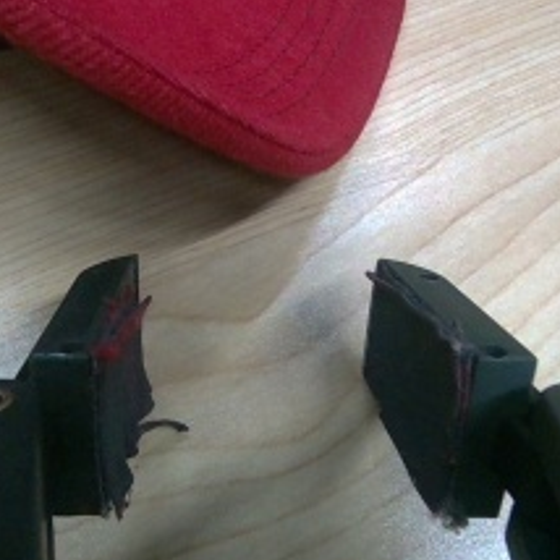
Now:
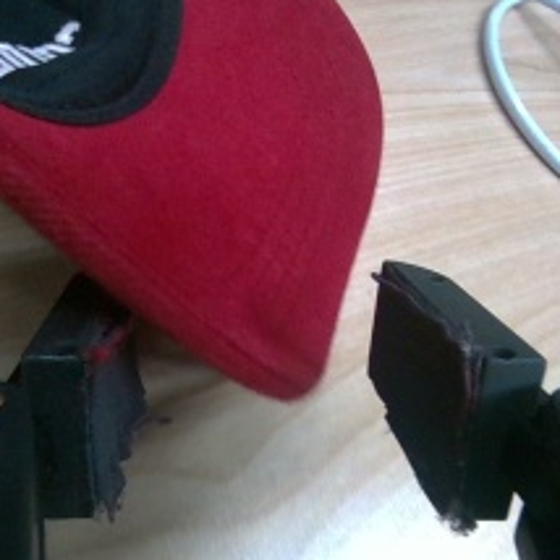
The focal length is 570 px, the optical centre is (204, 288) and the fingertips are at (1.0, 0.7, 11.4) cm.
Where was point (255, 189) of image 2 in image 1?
[245, 4]
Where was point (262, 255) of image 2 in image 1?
[254, 63]
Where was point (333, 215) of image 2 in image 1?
[349, 37]
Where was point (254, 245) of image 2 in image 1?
[242, 54]
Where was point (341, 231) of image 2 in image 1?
[357, 66]
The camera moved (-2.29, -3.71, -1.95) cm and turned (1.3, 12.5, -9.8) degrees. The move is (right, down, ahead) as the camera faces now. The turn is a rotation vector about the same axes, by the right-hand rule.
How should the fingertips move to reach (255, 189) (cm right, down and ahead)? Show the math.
In image 1: (245, 4)
Lens distortion: small
Corrected for the turn = (245, 4) rotated by (-1.3, -12.5, 9.8) degrees = (167, 21)
Disparity in y = 21 − 189 = -168 px
Pixels from centre = 21 − 288 = -267 px
Depth = (focal length × move down − pixels from centre × move ahead) / disparity = (570 × (-3.71) − (-267) × (-1.95)) / (-168) = (-2114.7 − 520.65) / (-168) = -2635.35 / (-168) = 15.7 cm
Right of the camera = (x − centre x) × depth / focal length = (255 − 204) × 15.7 / 570 = 1.4 cm
Down from the camera = (y − centre y) × depth / focal length = (189 − 288) × 15.7 / 570 = -2.7 cm
From the fingertips = (right, down, depth) − fingertips = (1.4, -2.7, 15.7) − (1.0, 0.7, 11.4) = (0.4, -3.4, 4.3) cm
Is that point where the fingertips would close? no
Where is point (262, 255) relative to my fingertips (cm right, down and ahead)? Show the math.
In image 1: (254, 63)
Lens distortion: small
Corrected for the turn = (254, 63) rotated by (-1.3, -12.5, 9.8) degrees = (166, 79)
Disparity in y = 79 − 255 = -176 px
Pixels from centre = 79 − 288 = -209 px
Depth = (focal length × move down − pixels from centre × move ahead) / disparity = (570 × (-3.71) − (-209) × (-1.95)) / (-176) = (-2114.7 − 407.55) / (-176) = -2522.25 / (-176) = 14.3 cm
Right of the camera = (x − centre x) × depth / focal length = (262 − 204) × 14.3 / 570 = 1.5 cm
Down from the camera = (y − centre y) × depth / focal length = (255 − 288) × 14.3 / 570 = -0.8 cm
From the fingertips = (right, down, depth) − fingertips = (1.5, -0.8, 14.3) − (1.0, 0.7, 11.4) = (0.5, -1.5, 2.9) cm
Is that point where the fingertips would close? no
